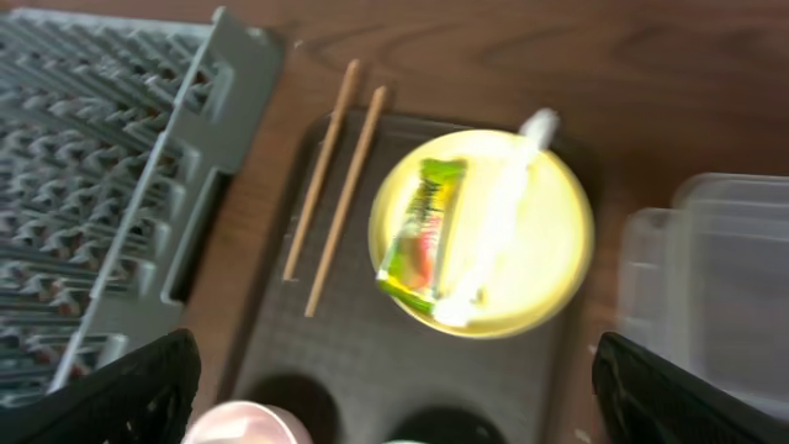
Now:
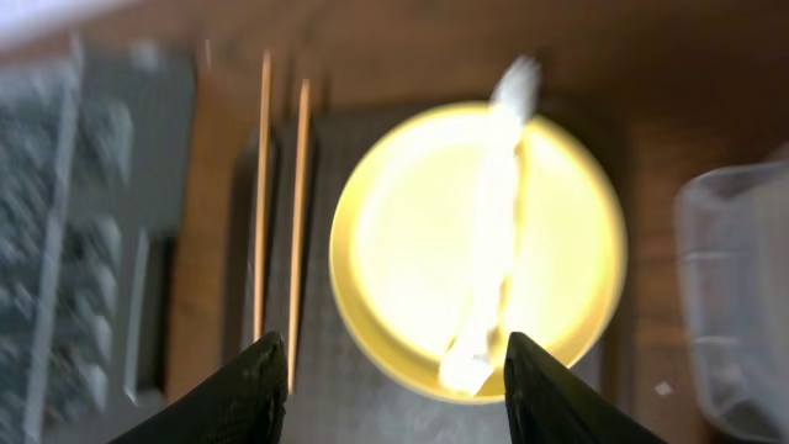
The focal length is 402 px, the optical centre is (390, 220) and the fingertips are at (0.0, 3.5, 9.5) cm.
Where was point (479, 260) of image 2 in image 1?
[483, 238]
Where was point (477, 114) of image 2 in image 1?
[506, 138]
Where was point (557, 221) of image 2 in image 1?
[547, 223]
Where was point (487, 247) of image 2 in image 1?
[492, 230]
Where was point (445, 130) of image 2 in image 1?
[482, 143]
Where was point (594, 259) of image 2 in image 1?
[567, 254]
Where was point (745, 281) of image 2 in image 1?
[660, 285]
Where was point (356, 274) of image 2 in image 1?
[389, 233]
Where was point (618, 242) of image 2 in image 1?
[586, 246]
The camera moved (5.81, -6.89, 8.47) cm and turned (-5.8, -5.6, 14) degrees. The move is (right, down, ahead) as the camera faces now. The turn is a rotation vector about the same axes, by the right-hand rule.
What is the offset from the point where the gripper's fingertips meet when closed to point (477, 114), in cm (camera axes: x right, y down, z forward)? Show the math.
Same point in image 1: (506, 138)
Lens distortion: small
Without the rotation = (506, 138) rotated by (5.8, 5.6, -14) degrees = (524, 59)
Parallax in y = 59 - 114 = -55 px
Pixels from centre = 59 - 220 = -161 px
Depth = (focal length * move down - pixels from centre * move ahead) / parallax = (402 * (-6.89) - (-161) * 8.47) / (-55) = (-2769.78 - (-1363.67)) / (-55) = -1406.11 / (-55) = 25.6 cm
Right of the camera = (x - centre x) * depth / focal length = (477 - 390) * 25.6 / 402 = 5.5 cm
Down from the camera = (y - centre y) * depth / focal length = (114 - 220) * 25.6 / 402 = -6.8 cm
From the fingertips = (right, down, depth) - fingertips = (5.5, -6.8, 25.6) - (0.0, 3.5, 9.5) = (5.5, -10.3, 16.1) cm
Is that point where the fingertips would close? no
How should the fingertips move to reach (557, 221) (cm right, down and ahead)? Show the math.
Same point in image 1: (547, 223)
Lens distortion: small
Without the rotation = (547, 223) rotated by (5.8, 5.6, -14) degrees = (586, 137)
Parallax in y = 137 - 221 = -84 px
Pixels from centre = 137 - 220 = -83 px
Depth = (focal length * move down - pixels from centre * move ahead) / parallax = (402 * (-6.89) - (-83) * 8.47) / (-84) = (-2769.78 - (-703.01)) / (-84) = -2066.77 / (-84) = 24.6 cm
Right of the camera = (x - centre x) * depth / focal length = (557 - 390) * 24.6 / 402 = 10.2 cm
Down from the camera = (y - centre y) * depth / focal length = (221 - 220) * 24.6 / 402 = 0.1 cm
From the fingertips = (right, down, depth) - fingertips = (10.2, 0.1, 24.6) - (0.0, 3.5, 9.5) = (10.2, -3.4, 15.1) cm
Is that point where the fingertips would close? no
